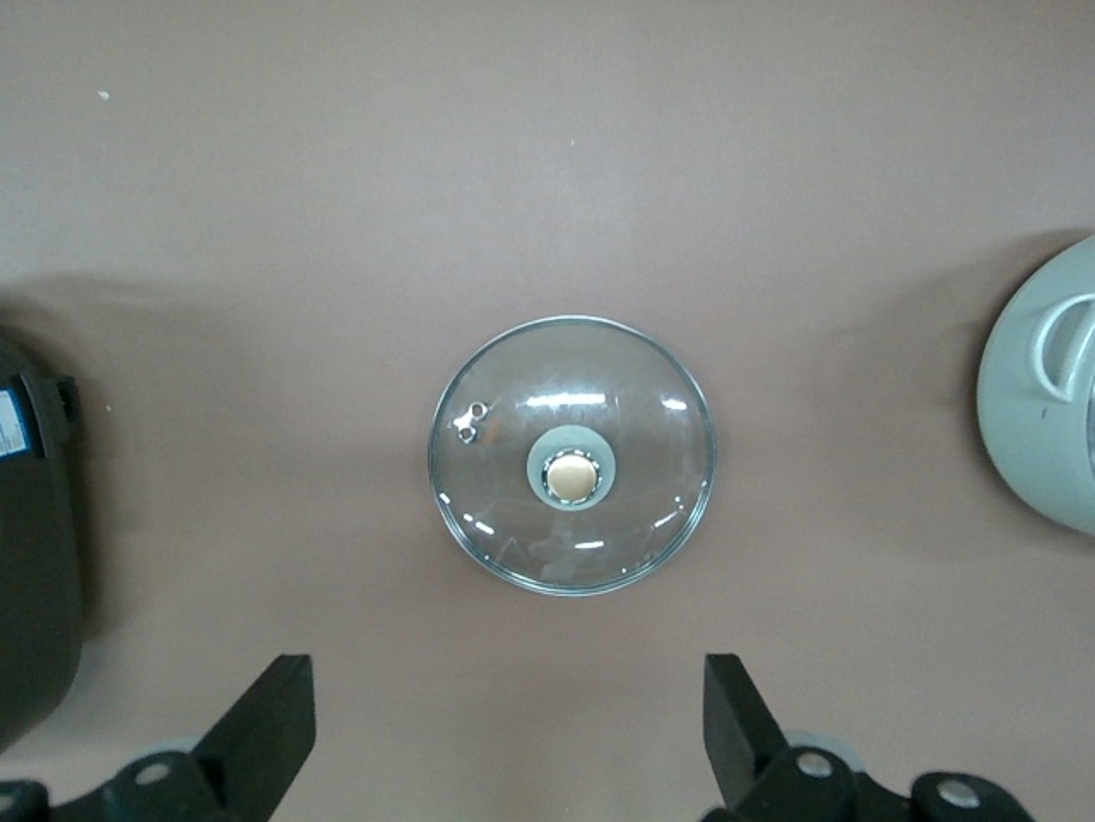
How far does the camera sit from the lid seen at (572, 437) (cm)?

51.6 centimeters from the camera.

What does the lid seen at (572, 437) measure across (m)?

Approximately 0.238 meters.

